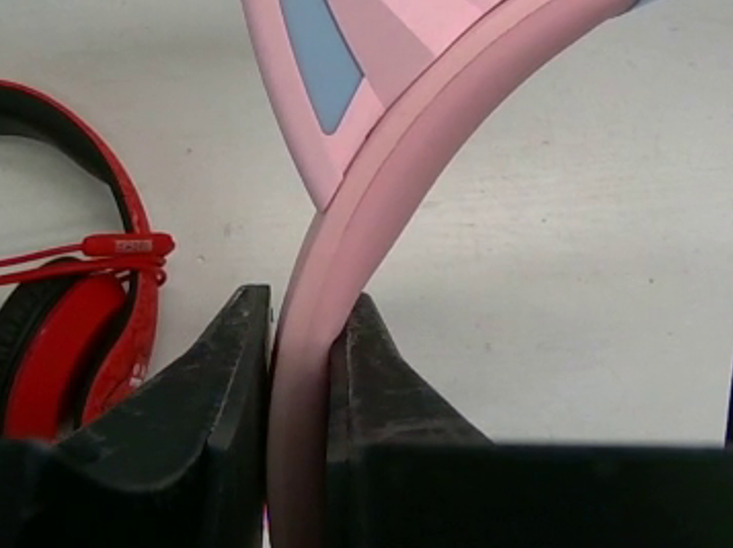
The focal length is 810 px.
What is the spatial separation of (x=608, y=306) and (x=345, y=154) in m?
0.336

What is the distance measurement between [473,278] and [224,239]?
12.8 cm

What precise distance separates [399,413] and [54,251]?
26.5 cm

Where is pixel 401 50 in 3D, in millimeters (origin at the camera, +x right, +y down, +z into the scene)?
(5, -32, 114)

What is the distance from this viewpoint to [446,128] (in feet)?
0.376

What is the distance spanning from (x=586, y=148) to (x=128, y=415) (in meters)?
0.380

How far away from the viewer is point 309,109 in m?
0.114

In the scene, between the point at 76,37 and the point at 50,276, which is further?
the point at 76,37

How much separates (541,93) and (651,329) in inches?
5.37

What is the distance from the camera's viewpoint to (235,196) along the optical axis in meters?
0.409

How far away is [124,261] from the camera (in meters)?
0.339

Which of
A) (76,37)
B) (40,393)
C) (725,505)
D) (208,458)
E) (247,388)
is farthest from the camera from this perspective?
(76,37)

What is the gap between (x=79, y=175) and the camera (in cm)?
40.0

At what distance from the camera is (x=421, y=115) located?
0.113 metres

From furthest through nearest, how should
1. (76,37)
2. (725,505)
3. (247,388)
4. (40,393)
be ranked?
(76,37) → (40,393) → (247,388) → (725,505)

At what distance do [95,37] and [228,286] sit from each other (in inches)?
5.81

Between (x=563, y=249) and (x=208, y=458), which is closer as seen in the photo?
(x=208, y=458)

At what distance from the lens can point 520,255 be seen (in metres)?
0.421

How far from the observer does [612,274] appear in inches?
16.75

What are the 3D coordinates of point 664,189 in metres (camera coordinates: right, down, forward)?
(0.158, -0.045, 0.432)

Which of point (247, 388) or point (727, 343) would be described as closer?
point (247, 388)

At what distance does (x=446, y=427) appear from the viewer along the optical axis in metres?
0.086

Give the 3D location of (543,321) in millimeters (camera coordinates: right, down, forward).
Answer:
(90, 24, 420)
